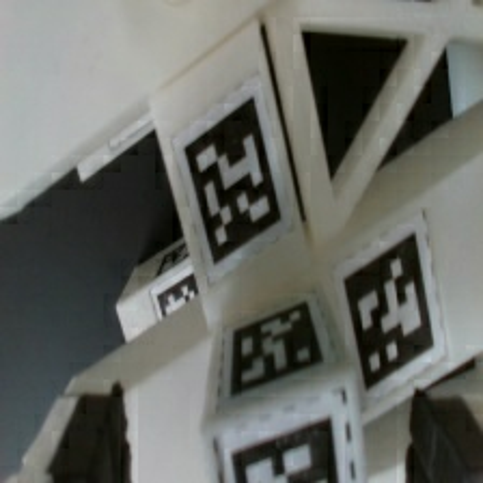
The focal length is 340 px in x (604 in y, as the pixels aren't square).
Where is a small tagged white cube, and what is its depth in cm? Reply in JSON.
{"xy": [283, 404], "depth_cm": 6.5}
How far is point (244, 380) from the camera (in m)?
0.073
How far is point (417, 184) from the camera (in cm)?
9.4
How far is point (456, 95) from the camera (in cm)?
17.9
